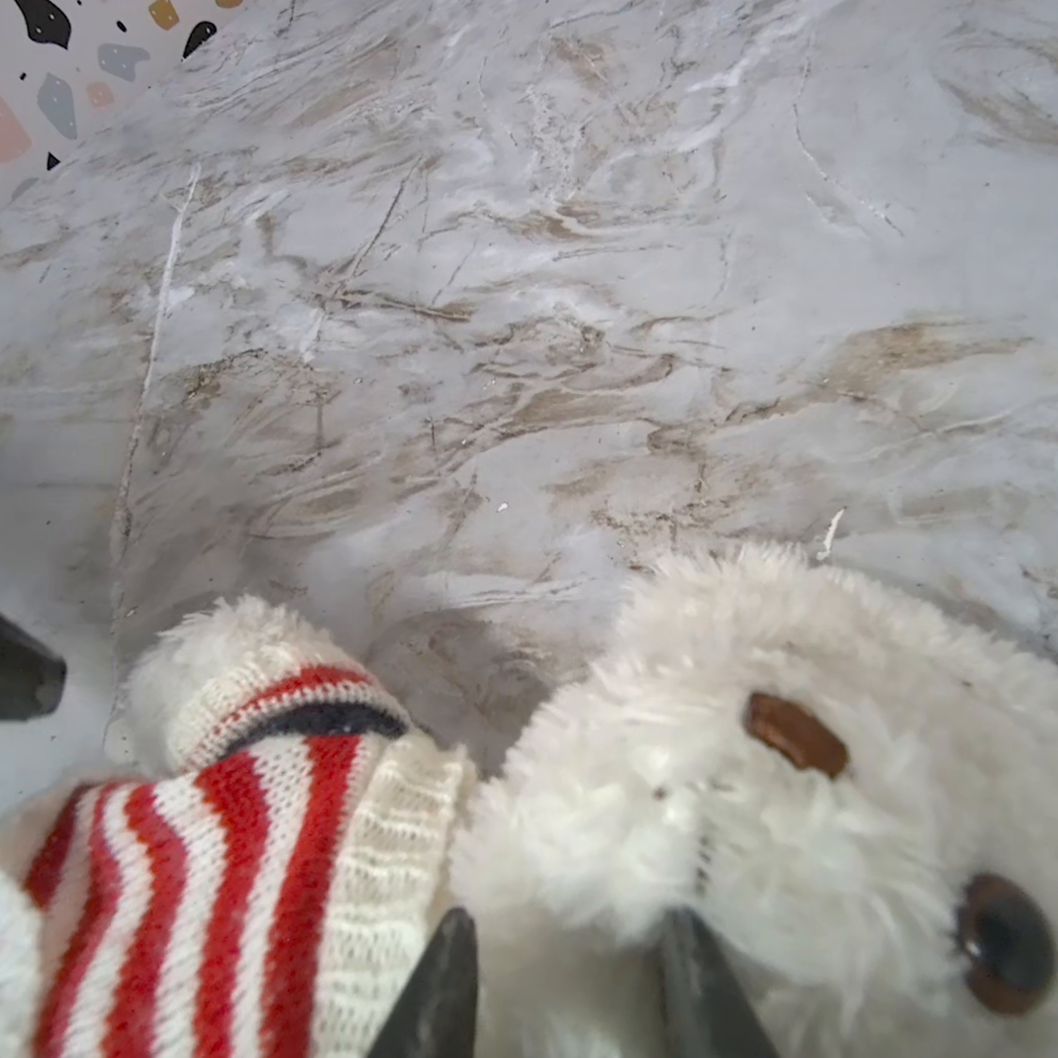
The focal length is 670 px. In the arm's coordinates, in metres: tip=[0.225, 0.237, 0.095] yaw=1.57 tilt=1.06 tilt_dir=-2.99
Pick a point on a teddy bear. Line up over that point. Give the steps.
Teddy bear: at (813, 768)
Where the gripper would land: (562, 941)
Gap right in the image ~ 0.037 m
Gap up in the image ~ 0.018 m
Image right, in the arm's axes = (cos(yaw), sin(yaw)) = (cos(1.57), sin(1.57)) = (0.001, 1.000)
Image up, in the arm's axes = (-sin(yaw), cos(yaw)) = (-1.000, 0.001)
Move = gap right * image right + gap up * image up = 0.037 * (0.001, 1.000) + 0.018 * (-1.000, 0.001) = (-0.018, 0.037) m
Goal = tip + move = (0.225, 0.237) + (-0.018, 0.037) = (0.207, 0.274) m
Length of the move = sqrt((-0.018)**2 + 0.037**2) = 0.041 m
Already lined up (within 0.02 m)? 0.041 >= 0.02, so no
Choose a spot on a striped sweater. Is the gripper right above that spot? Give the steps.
Striped sweater: at (212, 908)
Where the gripper would land: (562, 941)
Gap right in the image ~ -0.063 m
Gap up in the image ~ 0.007 m
Image right, in the arm's axes = (cos(yaw), sin(yaw)) = (cos(1.57), sin(1.57)) = (0.001, 1.000)
Image up, in the arm's axes = (-sin(yaw), cos(yaw)) = (-1.000, 0.001)
Move = gap right * image right + gap up * image up = -0.063 * (0.001, 1.000) + 0.007 * (-1.000, 0.001) = (-0.007, -0.063) m
Goal = tip + move = (0.225, 0.237) + (-0.007, -0.063) = (0.218, 0.174) m
Length of the move = sqrt((-0.007)**2 + (-0.063)**2) = 0.063 m
Lined up (within 0.02 m)? 0.063 >= 0.02, so no
